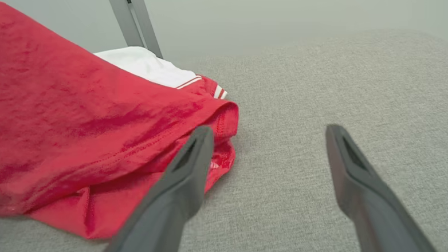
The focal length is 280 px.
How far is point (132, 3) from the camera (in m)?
0.68
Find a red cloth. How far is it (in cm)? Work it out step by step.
Pixel: (61, 133)
Edge pixels: (54, 226), (95, 56)
Apparent size = √((95 - 54)² + (226 - 56)²) = 175 px
True size ≈ 13.4 cm
Depth = focal length · true size / apparent size = 280 · 13.4 / 175 = 21.4 cm
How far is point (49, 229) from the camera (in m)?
0.21
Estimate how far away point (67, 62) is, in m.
0.22
